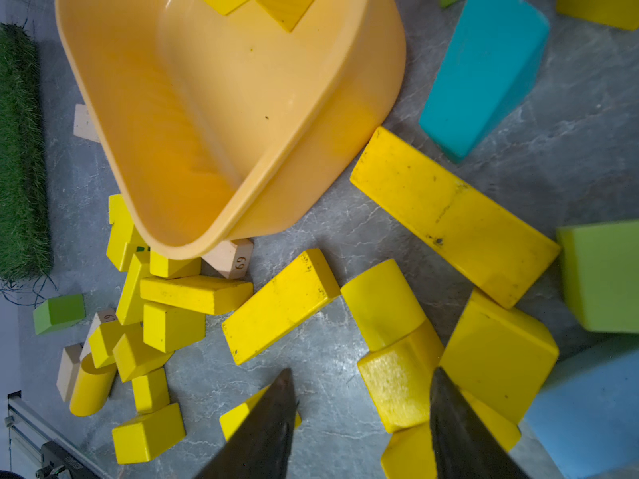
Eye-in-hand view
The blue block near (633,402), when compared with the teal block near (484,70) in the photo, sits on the right.
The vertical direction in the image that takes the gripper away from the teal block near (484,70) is down.
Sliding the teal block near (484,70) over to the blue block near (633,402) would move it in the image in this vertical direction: down.
